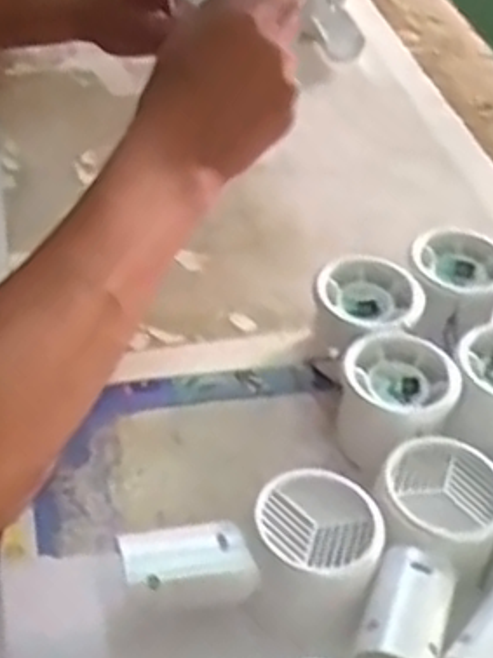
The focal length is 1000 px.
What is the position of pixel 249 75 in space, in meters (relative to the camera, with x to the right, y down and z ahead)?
(0.002, -0.140, 0.556)

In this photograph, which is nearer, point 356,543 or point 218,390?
point 356,543

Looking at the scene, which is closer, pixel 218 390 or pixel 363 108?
pixel 218 390

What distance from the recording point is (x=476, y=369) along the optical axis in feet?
1.724

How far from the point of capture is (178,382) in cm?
55.1

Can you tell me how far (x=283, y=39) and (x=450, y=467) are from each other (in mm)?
254

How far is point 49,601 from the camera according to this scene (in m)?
0.441

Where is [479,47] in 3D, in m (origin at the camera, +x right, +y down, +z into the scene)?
(0.196, -0.238, 0.865)

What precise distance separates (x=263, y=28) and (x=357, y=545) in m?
0.286

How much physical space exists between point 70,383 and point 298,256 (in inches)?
8.86

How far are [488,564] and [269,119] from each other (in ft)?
0.880

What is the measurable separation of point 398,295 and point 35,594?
0.252m

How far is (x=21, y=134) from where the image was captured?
28.01 inches

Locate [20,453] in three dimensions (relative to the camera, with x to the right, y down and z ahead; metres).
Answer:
(-0.104, 0.057, 0.454)

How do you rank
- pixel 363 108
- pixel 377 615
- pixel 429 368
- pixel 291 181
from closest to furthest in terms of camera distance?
pixel 377 615 < pixel 429 368 < pixel 291 181 < pixel 363 108

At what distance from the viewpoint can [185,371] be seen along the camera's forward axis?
561mm

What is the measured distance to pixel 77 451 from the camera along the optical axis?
50.5 cm

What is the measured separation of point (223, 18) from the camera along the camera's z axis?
558 mm

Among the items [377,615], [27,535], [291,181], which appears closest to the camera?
[377,615]

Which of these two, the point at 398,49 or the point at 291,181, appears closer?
the point at 291,181

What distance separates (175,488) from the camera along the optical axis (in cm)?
50.0

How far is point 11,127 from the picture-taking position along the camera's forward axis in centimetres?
71.4

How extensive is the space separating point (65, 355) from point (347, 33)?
46.1 cm
